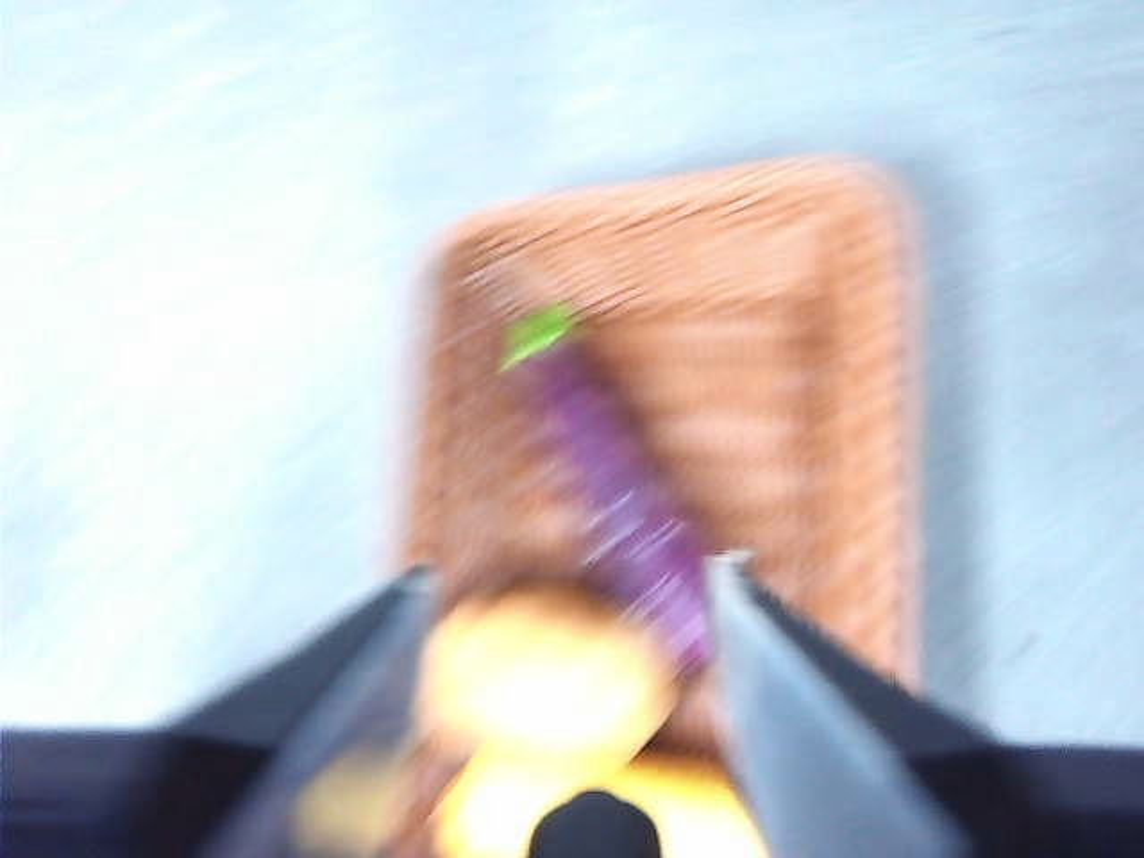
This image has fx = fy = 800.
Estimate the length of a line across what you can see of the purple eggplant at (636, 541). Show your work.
True size ≈ 16.2 cm
Edge pixels: (509, 325), (706, 659)
Size in pixels = √((706 − 509)² + (659 − 325)²) = 388 px
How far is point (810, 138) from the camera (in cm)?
34.7
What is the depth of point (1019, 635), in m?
0.28
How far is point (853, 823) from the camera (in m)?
0.08
